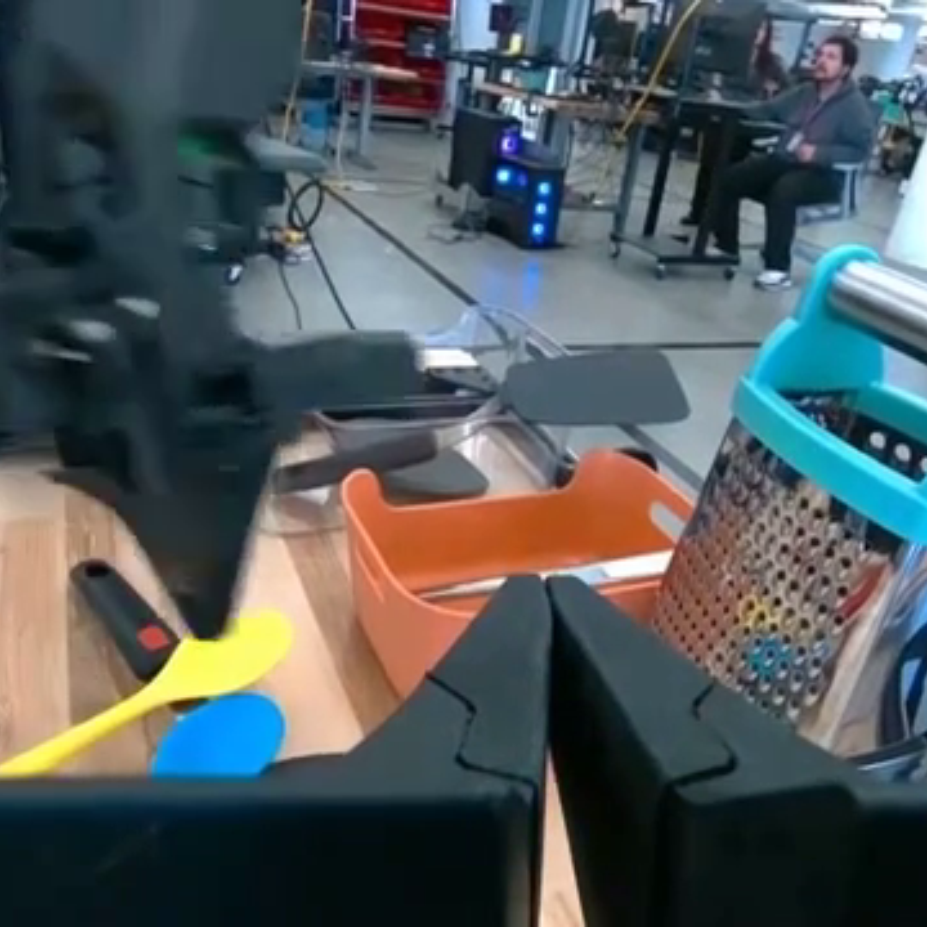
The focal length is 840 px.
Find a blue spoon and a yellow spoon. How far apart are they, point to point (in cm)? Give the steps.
Blue spoon: at (222, 742), depth: about 37.0 cm
Yellow spoon: at (212, 668), depth: about 39.4 cm
Offset across the image: about 3.0 cm
Depth offset = 39.4 - 37.0 = 2.4 cm
Distance = sqrt(offset across the image^2 + depth offset^2) = sqrt(3.0^2 + 2.4^2) = 3.8 cm
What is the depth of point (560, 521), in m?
0.555
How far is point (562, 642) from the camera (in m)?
0.086
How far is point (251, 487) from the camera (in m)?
0.289
